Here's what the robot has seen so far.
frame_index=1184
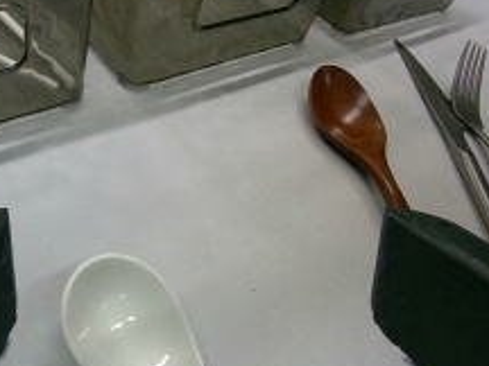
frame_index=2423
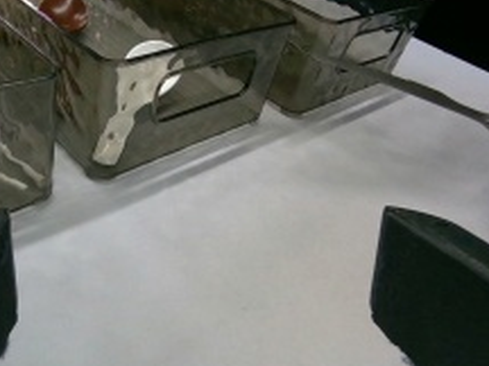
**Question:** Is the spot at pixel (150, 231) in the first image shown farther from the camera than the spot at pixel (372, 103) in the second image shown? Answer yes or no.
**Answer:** no

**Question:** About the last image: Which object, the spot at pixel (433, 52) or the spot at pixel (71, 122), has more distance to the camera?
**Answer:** the spot at pixel (433, 52)

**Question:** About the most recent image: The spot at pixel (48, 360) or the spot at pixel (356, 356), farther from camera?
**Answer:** the spot at pixel (356, 356)

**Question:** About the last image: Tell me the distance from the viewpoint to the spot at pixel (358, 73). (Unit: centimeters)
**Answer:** ~41.4 cm

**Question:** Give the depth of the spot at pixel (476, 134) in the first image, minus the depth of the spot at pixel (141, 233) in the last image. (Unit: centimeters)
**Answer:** 8.1 cm

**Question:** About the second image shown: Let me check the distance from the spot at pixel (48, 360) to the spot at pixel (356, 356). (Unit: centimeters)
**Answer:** ~13.7 cm

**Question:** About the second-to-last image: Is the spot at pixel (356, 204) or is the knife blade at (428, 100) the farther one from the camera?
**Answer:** the knife blade at (428, 100)

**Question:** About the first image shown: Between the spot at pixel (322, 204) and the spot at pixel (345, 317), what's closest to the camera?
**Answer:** the spot at pixel (345, 317)

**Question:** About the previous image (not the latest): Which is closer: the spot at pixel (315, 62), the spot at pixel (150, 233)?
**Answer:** the spot at pixel (150, 233)

